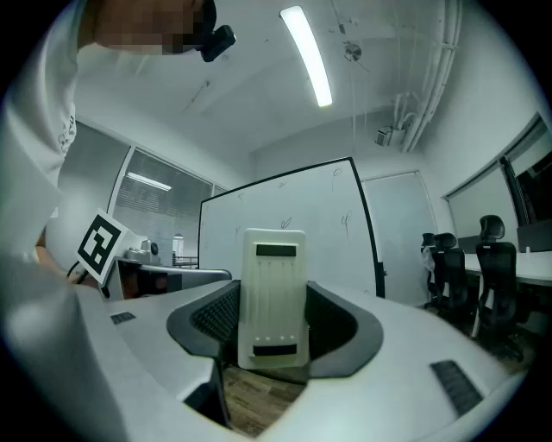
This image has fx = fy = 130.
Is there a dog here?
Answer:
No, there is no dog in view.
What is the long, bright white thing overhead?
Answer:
It is a ceiling light.
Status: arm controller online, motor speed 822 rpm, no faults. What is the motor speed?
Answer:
The motor speed is 822 rpm.
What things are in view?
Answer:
Whiteboard, office chairs, ceiling light, person, marker tag, door, pale ribbed panel
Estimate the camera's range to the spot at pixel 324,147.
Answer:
Close to 2.44 meters.
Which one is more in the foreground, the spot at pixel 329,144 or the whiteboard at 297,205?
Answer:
Going with the whiteboard at 297,205.
